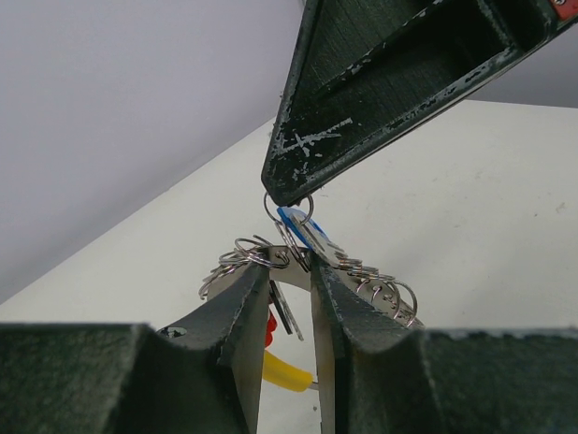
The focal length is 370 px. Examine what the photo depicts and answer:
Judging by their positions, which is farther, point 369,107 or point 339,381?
point 369,107

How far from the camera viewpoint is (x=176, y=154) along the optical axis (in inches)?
26.39

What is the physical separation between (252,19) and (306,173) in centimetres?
67.7

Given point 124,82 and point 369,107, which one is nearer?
point 369,107

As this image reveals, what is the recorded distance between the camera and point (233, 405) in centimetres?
6.6

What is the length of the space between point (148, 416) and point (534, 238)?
0.396m

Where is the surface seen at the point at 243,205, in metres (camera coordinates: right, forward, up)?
(-0.066, 0.538, 0.017)

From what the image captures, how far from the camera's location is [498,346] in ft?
0.108

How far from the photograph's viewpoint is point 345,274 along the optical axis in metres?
0.157

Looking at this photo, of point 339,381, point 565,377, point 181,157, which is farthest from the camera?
point 181,157

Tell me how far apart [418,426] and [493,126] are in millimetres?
560

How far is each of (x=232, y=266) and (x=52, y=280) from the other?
504mm

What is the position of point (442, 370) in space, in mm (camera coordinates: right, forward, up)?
(13, 32, -13)

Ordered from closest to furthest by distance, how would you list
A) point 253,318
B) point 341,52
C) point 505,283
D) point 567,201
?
point 253,318 < point 341,52 < point 505,283 < point 567,201

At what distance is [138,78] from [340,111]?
0.573 meters

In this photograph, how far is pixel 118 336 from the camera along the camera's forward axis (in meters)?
0.034

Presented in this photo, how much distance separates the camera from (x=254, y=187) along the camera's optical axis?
1.856 ft

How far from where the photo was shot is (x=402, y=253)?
1.247 ft

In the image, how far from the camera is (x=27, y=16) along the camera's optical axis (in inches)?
18.97

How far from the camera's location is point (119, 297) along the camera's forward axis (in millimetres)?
462

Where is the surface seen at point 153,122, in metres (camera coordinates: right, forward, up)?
(-0.232, 0.628, 0.161)

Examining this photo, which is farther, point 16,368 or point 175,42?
point 175,42

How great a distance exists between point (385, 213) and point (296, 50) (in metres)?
0.341
